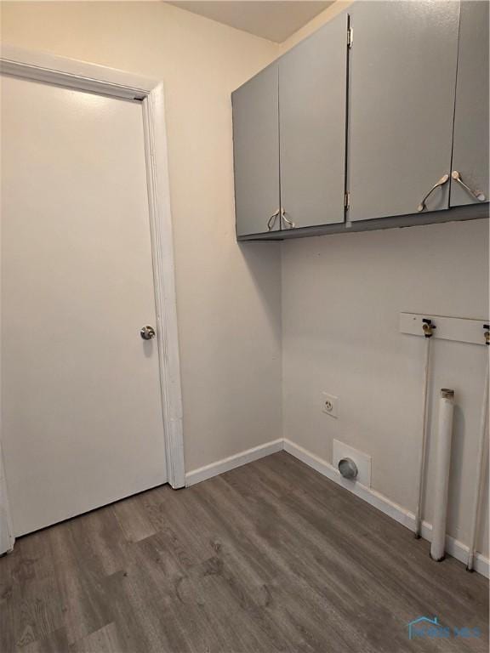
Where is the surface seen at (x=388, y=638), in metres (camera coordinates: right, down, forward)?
(0.47, 1.03, 1.24)

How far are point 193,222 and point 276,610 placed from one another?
1.72 m

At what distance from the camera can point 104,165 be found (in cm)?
172

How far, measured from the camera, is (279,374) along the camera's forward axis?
2420 millimetres

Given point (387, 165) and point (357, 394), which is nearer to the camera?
point (387, 165)

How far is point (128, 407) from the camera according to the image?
1.95m

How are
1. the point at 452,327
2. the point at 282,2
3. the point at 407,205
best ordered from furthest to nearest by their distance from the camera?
the point at 282,2 > the point at 452,327 > the point at 407,205

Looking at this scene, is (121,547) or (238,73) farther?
(238,73)

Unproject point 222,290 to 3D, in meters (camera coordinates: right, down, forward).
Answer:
(-0.13, -0.20, 2.11)

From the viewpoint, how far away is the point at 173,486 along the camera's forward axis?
2.09 m

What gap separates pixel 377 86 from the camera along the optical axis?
1288mm

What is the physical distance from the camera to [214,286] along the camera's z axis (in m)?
2.08

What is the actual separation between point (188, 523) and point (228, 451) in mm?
518

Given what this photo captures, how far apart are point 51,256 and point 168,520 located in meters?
1.36

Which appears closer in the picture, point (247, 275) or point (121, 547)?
point (121, 547)

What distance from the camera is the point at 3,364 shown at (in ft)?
5.28

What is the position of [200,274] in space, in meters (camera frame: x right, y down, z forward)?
(-0.24, -0.28, 2.03)

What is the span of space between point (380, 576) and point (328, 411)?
32.0 inches

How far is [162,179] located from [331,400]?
144 centimetres

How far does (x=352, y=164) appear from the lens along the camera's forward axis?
140 cm

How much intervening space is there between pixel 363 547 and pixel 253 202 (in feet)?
5.51

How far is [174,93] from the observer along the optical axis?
1827mm

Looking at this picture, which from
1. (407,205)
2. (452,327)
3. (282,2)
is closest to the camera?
(407,205)
